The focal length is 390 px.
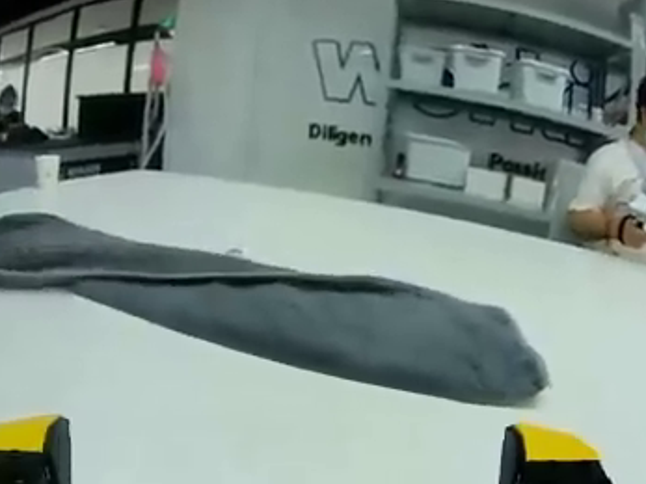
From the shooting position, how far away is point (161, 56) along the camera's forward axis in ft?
8.391

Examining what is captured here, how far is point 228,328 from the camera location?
328 mm

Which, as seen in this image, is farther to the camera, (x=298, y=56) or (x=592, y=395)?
(x=298, y=56)

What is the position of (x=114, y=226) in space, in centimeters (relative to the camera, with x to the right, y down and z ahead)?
(-34.4, -2.7, 58.8)

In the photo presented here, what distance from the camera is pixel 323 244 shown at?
2.101ft

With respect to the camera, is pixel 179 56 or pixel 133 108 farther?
pixel 133 108

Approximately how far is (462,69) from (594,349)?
186.2 cm

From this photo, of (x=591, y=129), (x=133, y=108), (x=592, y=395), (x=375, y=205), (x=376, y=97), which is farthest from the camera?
(x=133, y=108)

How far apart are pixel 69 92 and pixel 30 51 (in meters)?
1.167

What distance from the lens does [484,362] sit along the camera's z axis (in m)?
0.323

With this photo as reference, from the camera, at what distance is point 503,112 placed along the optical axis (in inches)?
94.55

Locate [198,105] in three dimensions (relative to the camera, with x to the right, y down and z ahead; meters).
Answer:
(-0.937, -1.064, 2.797)

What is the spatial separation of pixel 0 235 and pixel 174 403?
43.5 centimetres

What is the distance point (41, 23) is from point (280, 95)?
3865 millimetres

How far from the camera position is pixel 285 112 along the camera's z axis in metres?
2.772

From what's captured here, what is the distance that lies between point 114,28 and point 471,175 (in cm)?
389.6

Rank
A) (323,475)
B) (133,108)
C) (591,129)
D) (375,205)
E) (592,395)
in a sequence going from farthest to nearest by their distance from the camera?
(133,108) → (591,129) → (375,205) → (592,395) → (323,475)

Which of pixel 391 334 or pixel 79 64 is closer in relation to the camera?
pixel 391 334

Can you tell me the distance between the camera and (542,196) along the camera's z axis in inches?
84.28

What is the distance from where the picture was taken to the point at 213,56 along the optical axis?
2.679m

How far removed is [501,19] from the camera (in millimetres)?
1914

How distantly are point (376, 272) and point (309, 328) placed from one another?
8.63 inches

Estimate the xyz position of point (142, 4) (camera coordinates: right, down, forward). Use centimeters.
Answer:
(-182.3, -255.3, 329.9)
